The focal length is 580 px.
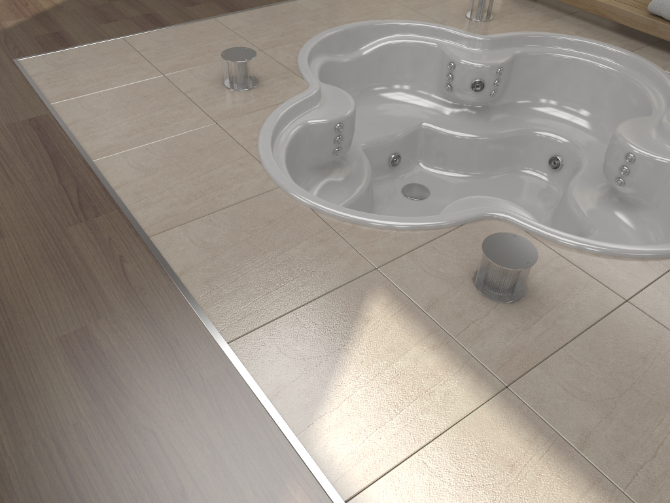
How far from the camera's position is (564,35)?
300 cm

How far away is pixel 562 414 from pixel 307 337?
64 centimetres

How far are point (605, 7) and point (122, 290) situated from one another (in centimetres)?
284

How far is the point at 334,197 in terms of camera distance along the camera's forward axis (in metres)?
2.60

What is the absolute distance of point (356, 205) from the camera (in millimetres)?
2650

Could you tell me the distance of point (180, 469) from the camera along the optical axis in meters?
1.22

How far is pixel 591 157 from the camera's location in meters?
2.91

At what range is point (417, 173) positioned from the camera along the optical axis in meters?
3.20

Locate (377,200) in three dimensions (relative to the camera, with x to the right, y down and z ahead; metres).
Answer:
(0.22, -0.27, 2.99)

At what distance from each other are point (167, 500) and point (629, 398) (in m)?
1.08

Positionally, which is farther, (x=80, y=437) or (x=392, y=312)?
(x=392, y=312)

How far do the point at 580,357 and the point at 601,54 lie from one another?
6.83 ft

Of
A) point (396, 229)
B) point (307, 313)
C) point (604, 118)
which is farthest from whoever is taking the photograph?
point (604, 118)

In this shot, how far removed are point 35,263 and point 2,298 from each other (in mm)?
145

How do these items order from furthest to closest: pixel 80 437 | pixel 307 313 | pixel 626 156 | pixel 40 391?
1. pixel 626 156
2. pixel 307 313
3. pixel 40 391
4. pixel 80 437

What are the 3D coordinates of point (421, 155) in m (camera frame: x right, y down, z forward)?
(0.48, -0.53, 3.22)

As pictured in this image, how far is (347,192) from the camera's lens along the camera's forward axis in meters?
2.63

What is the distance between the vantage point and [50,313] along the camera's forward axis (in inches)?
60.4

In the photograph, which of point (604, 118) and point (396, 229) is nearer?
point (396, 229)

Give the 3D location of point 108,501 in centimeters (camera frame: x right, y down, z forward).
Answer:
(-46, 50, 117)

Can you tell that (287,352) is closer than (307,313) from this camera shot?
Yes

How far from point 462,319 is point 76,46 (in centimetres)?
230

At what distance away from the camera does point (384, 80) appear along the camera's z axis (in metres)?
3.23
